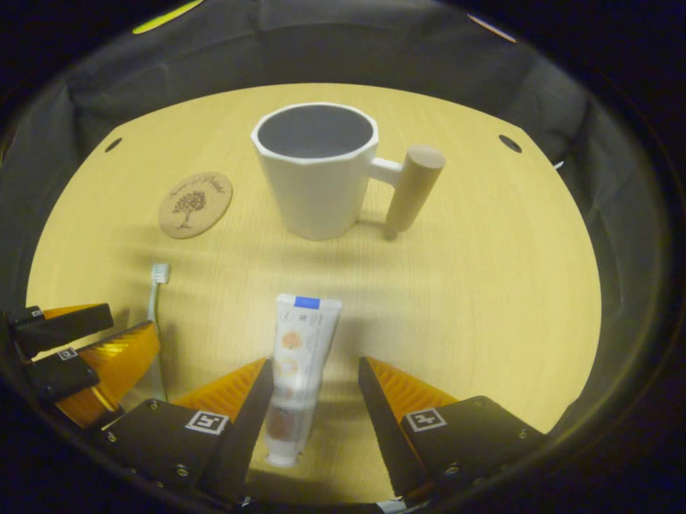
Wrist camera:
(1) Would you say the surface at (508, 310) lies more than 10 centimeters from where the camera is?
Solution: yes
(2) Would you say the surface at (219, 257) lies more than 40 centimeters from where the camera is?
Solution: no
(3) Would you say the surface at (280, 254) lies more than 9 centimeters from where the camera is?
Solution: yes
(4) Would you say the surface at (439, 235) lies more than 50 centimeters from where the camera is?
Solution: no
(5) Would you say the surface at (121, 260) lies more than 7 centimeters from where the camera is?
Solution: yes
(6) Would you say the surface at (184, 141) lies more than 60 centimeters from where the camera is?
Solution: no
